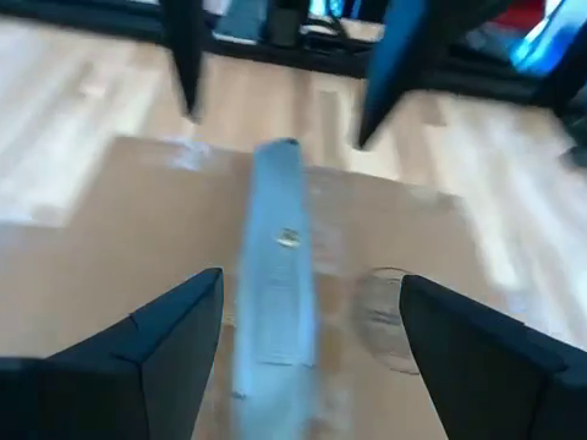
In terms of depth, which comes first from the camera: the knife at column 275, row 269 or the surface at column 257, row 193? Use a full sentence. Between the knife at column 275, row 269 and the surface at column 257, row 193, the one more in the foreground is the knife at column 275, row 269.
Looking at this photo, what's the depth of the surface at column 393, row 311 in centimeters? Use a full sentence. The depth at the surface at column 393, row 311 is 17.2 cm.
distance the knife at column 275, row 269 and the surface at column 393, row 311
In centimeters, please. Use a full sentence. In the real scene, the knife at column 275, row 269 and the surface at column 393, row 311 are separated by 5.6 cm, point to point.
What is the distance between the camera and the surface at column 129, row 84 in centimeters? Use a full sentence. The surface at column 129, row 84 sits 41.1 cm from the camera.
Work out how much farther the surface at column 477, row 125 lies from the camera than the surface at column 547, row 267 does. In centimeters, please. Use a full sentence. Relative to the surface at column 547, row 267, the surface at column 477, row 125 is further back by 13.4 cm.
